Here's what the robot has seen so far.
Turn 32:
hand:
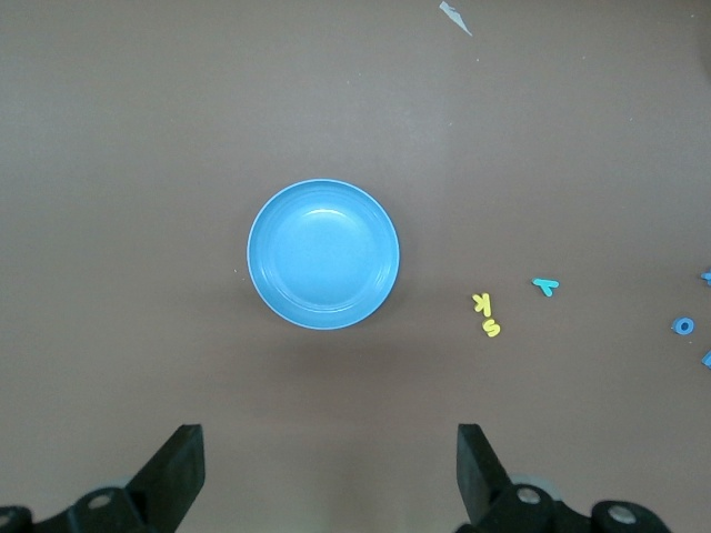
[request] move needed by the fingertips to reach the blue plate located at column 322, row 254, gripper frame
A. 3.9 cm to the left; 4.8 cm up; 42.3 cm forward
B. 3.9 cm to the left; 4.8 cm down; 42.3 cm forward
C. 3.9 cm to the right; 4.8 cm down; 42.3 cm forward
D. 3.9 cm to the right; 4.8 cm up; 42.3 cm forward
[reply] A
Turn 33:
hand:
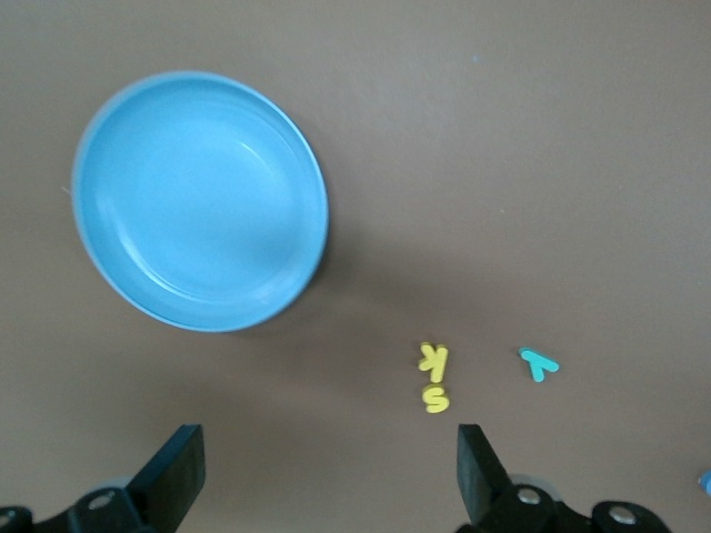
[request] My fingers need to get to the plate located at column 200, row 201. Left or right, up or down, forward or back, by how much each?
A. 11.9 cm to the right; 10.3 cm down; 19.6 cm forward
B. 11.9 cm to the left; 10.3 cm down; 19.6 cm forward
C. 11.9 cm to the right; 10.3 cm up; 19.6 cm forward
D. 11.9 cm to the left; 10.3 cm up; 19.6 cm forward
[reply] D
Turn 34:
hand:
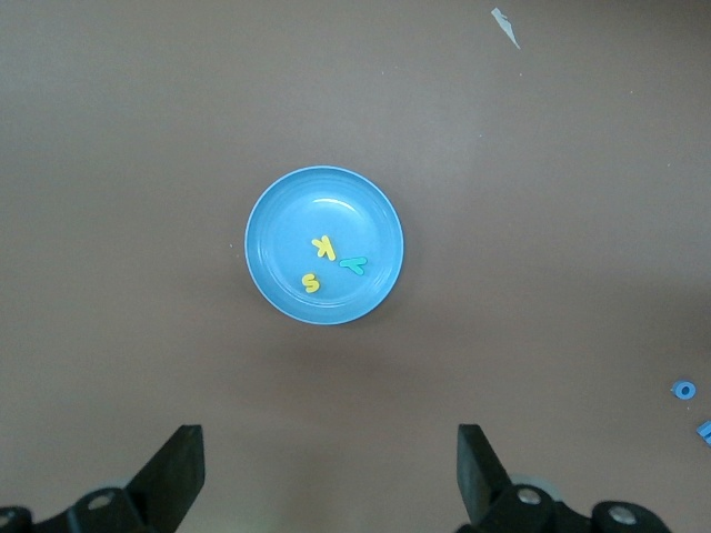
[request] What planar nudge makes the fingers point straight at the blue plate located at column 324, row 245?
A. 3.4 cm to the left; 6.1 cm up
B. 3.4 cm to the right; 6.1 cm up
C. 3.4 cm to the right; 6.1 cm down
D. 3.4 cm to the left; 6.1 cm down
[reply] A
